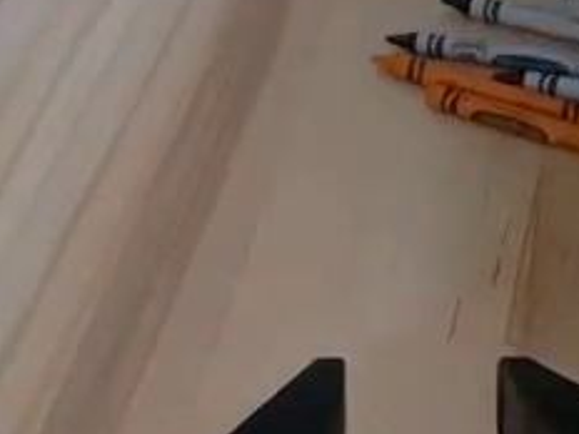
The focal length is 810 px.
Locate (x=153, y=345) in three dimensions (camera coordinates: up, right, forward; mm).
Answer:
(-42, -43, 263)

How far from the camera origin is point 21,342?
10.81 inches

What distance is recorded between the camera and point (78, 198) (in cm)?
31.0

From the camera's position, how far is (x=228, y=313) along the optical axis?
10.43 inches

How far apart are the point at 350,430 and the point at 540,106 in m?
0.134

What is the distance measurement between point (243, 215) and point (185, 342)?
0.052 m

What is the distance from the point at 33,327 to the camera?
0.909 feet

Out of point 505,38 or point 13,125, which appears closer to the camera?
point 505,38

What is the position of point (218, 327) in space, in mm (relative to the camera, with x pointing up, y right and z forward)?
(-36, -22, 262)

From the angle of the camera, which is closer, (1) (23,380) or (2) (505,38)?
(1) (23,380)

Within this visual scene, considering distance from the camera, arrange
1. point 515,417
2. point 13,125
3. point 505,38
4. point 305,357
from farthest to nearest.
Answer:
1. point 13,125
2. point 505,38
3. point 305,357
4. point 515,417

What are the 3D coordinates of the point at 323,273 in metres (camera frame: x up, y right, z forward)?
(-0.019, 0.012, 0.267)

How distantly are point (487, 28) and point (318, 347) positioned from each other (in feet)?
0.506

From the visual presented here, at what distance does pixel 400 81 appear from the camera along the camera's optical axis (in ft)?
1.028

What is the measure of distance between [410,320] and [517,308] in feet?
0.110

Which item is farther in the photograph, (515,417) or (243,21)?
(243,21)

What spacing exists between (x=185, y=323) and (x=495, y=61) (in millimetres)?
150

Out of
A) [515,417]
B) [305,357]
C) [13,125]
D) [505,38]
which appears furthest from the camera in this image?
[13,125]

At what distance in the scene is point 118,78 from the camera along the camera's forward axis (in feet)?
1.140

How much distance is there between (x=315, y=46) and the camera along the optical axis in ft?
1.101

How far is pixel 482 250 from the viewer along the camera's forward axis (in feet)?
0.850

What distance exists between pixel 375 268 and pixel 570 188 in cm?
7.2

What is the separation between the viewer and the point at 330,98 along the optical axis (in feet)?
1.035
